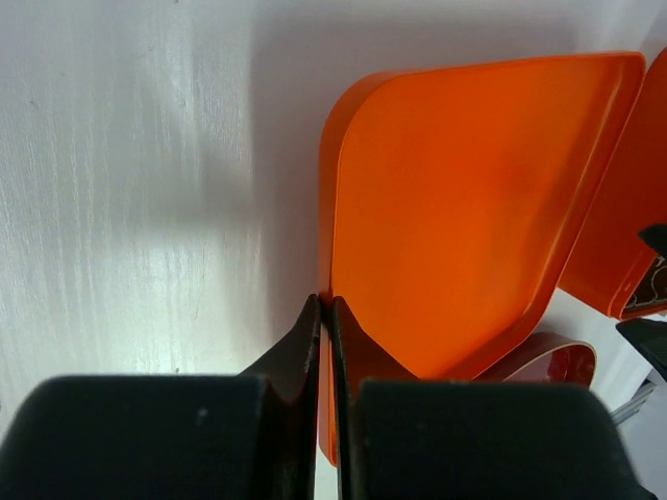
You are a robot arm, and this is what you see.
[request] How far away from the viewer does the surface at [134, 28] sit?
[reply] Depth: 118 millimetres.
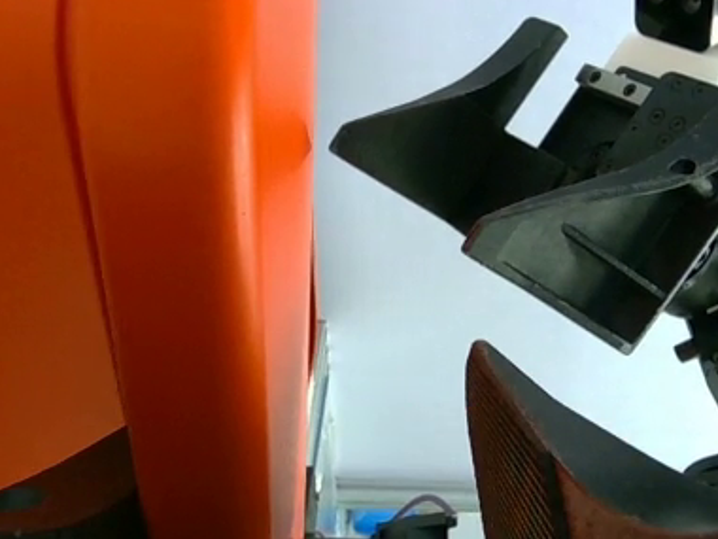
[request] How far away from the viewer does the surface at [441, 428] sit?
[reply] Depth: 993 millimetres.
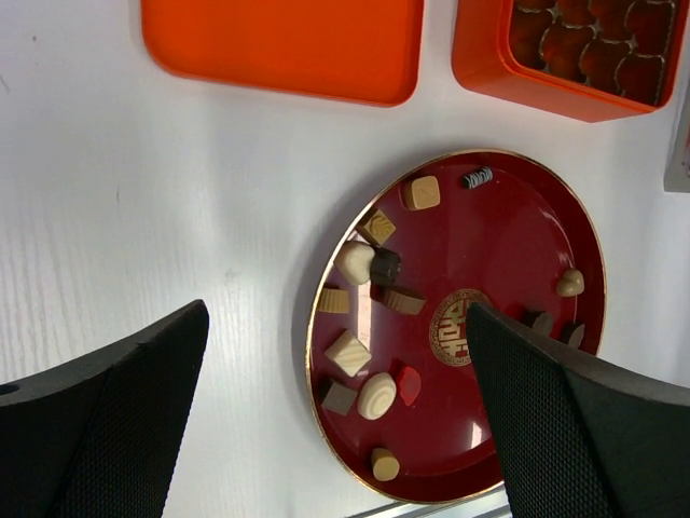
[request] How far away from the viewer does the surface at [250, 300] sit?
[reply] Depth: 299 millimetres.
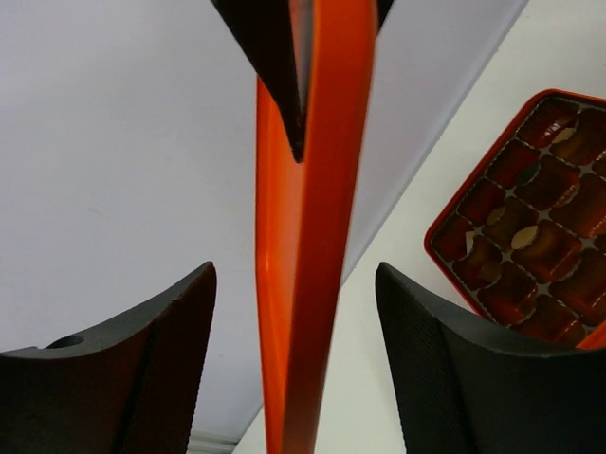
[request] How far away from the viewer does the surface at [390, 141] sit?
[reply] Depth: 545 millimetres.
